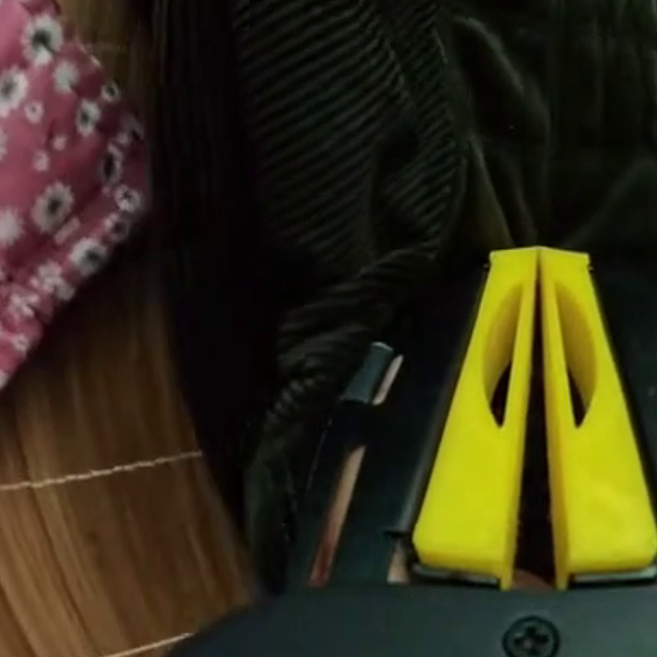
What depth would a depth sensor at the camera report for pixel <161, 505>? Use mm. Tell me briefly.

Pixel <161, 505> sits about 150 millimetres away.

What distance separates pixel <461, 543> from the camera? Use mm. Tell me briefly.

64 millimetres, roughly.

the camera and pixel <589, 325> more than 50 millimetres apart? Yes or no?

yes

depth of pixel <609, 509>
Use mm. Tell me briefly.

Looks like 60 millimetres.

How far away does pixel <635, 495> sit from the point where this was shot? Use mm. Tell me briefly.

60 millimetres or so.

